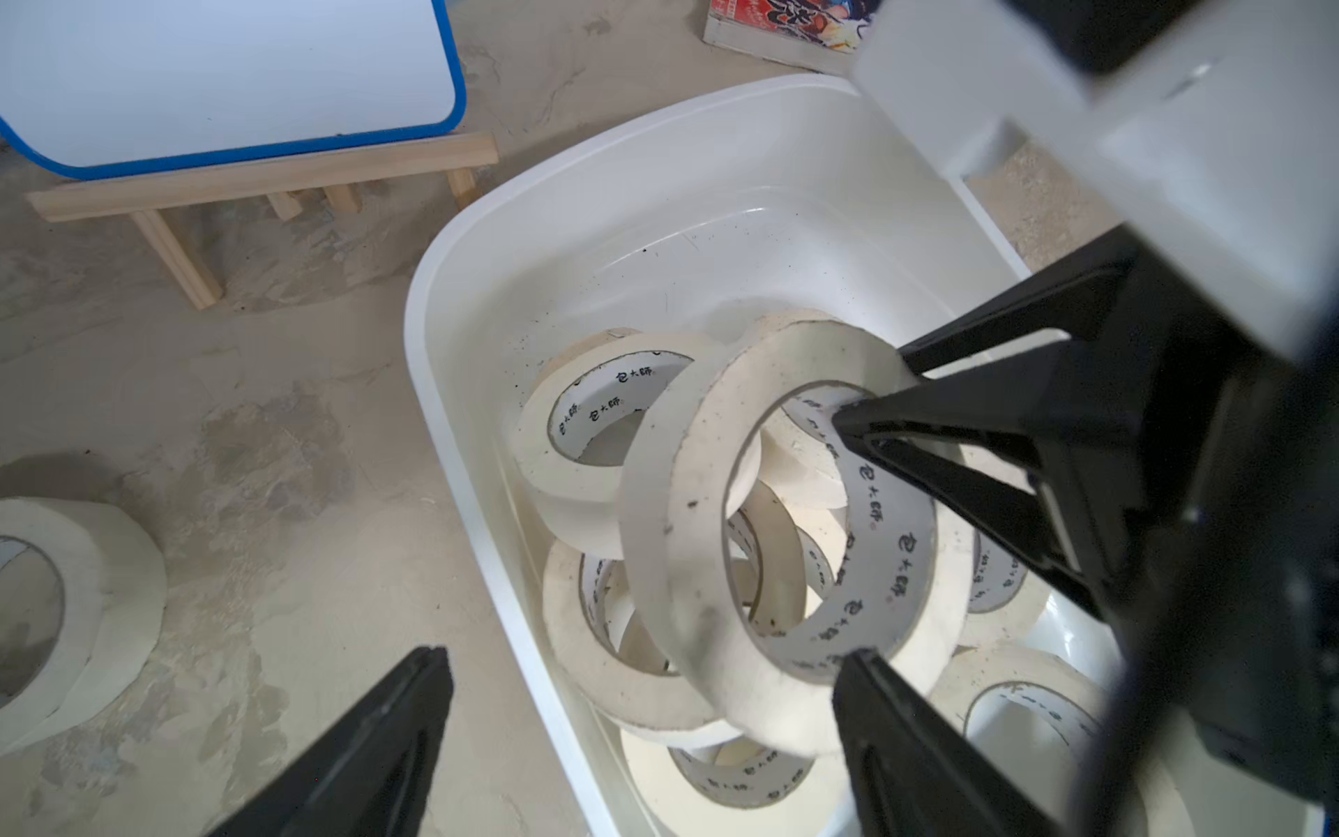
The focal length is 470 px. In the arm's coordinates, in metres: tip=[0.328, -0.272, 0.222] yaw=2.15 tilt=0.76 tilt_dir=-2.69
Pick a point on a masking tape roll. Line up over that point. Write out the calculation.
Masking tape roll: pixel (778, 794)
Spot straight below the gripper: (617, 605)
Offset right in the image ~ 0.072 m
Offset up in the image ~ -0.073 m
Image right, in the arm's axes = (cos(yaw), sin(yaw)) = (cos(2.15), sin(2.15)) = (-0.547, 0.837)
Image up, in the arm's axes = (-sin(yaw), cos(yaw)) = (-0.837, -0.547)
Move = offset right * image right + offset up * image up = 0.072 * (-0.547, 0.837) + (-0.073) * (-0.837, -0.547) = (0.022, 0.100) m
Goal = tip + move = (0.328, -0.272) + (0.022, 0.100) = (0.350, -0.172) m
Length of the move = sqrt(0.022**2 + 0.100**2) = 0.102 m
Lined up before moving (within 0.02 m)? 0.102 >= 0.02, so no
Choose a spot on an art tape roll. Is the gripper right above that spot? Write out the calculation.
Art tape roll: pixel (899, 605)
Spot straight below the gripper: (617, 605)
Offset right in the image ~ 0.088 m
Offset up in the image ~ 0.006 m
Image right, in the arm's axes = (cos(yaw), sin(yaw)) = (cos(2.15), sin(2.15)) = (-0.547, 0.837)
Image up, in the arm's axes = (-sin(yaw), cos(yaw)) = (-0.837, -0.547)
Move = offset right * image right + offset up * image up = 0.088 * (-0.547, 0.837) + 0.006 * (-0.837, -0.547) = (-0.053, 0.070) m
Goal = tip + move = (0.328, -0.272) + (-0.053, 0.070) = (0.275, -0.202) m
Length of the move = sqrt((-0.053)**2 + 0.070**2) = 0.088 m
Lined up (within 0.02 m)? 0.088 >= 0.02, so no
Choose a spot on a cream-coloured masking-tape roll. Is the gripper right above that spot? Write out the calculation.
Cream-coloured masking-tape roll: pixel (607, 385)
Spot straight below the gripper: (617, 605)
Offset right in the image ~ -0.007 m
Offset up in the image ~ 0.101 m
Image right, in the arm's axes = (cos(yaw), sin(yaw)) = (cos(2.15), sin(2.15)) = (-0.547, 0.837)
Image up, in the arm's axes = (-sin(yaw), cos(yaw)) = (-0.837, -0.547)
Move = offset right * image right + offset up * image up = -0.007 * (-0.547, 0.837) + 0.101 * (-0.837, -0.547) = (-0.081, -0.061) m
Goal = tip + move = (0.328, -0.272) + (-0.081, -0.061) = (0.247, -0.333) m
Length of the move = sqrt((-0.081)**2 + (-0.061)**2) = 0.101 m
Lined up (within 0.02 m)? 0.101 >= 0.02, so no
